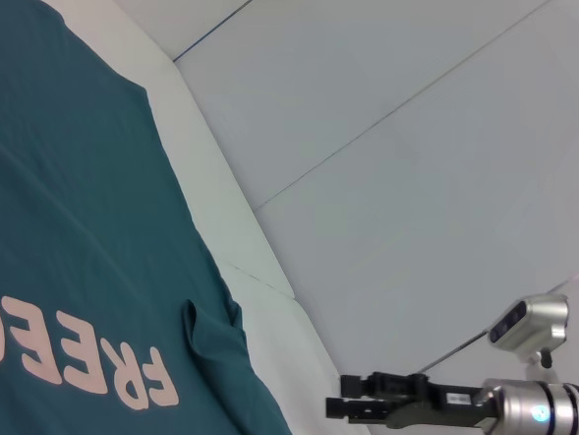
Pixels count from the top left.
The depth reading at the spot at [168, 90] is 1.025 m.
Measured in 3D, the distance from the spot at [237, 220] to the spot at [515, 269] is 0.410 m.
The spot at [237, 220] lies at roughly 0.916 m from the camera.
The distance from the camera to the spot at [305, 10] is 1.129 m.
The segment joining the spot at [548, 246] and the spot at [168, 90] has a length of 0.648 m.
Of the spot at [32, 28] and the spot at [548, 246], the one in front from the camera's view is the spot at [32, 28].
